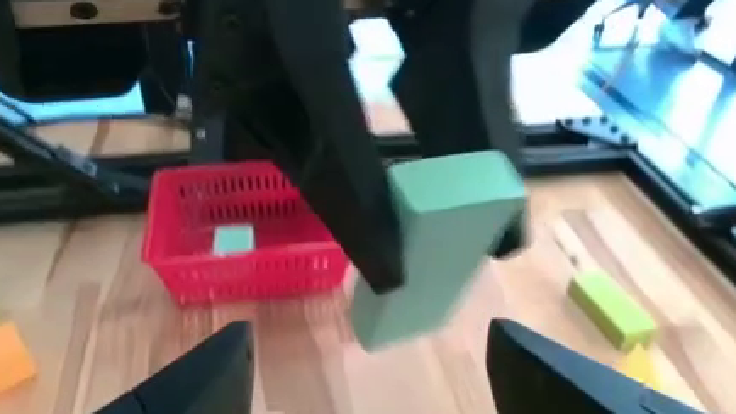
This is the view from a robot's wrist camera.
Q: Is it a move to the right to line the TCP up with the red bin located at <246, 234>? (Y/N)
A: N
Q: what's the forward distance to the red bin located at <246, 234> from the fingertips along the tool axis
Report lengths in cm. Don't use digits.
A: thirty-one centimetres
